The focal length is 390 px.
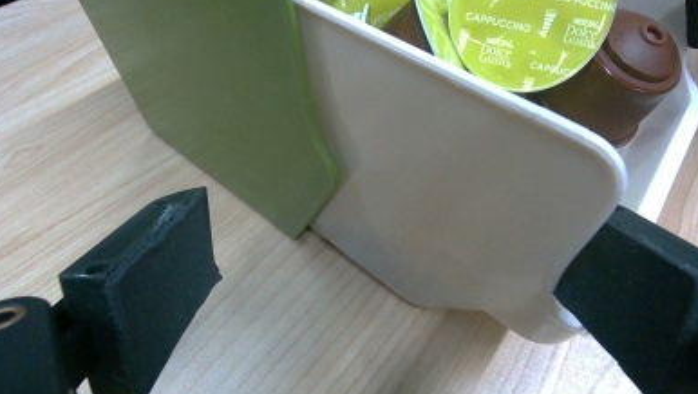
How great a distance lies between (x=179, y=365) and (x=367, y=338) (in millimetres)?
74

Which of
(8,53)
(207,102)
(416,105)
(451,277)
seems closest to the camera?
(416,105)

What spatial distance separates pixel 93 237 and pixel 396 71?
176mm

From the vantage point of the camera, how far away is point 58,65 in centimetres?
27.0

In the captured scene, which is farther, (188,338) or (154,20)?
(188,338)

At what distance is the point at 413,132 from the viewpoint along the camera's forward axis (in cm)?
8.4

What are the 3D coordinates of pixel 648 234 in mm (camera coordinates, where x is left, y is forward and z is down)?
(-51, 67, 6)

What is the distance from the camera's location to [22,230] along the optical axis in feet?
0.62

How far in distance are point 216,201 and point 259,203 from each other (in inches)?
1.23

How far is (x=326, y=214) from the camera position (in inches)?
6.22

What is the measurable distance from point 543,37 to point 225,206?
153 mm

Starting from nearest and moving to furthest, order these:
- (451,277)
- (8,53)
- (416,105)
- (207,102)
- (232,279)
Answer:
(416,105) → (451,277) → (207,102) → (232,279) → (8,53)

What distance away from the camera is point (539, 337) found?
0.10 m

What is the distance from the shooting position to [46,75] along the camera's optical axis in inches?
10.39

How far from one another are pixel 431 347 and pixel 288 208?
79 millimetres

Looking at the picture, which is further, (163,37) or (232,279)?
(232,279)

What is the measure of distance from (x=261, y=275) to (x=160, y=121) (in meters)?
0.10

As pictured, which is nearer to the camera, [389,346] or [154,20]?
[154,20]

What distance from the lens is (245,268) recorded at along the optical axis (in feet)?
0.57

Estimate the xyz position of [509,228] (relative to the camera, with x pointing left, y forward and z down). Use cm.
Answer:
(-3.4, 8.4, 0.7)

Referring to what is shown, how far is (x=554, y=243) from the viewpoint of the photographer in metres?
0.08

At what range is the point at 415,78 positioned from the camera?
74 millimetres

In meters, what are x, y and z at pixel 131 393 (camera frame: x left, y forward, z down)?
(0.037, 0.066, 0.034)
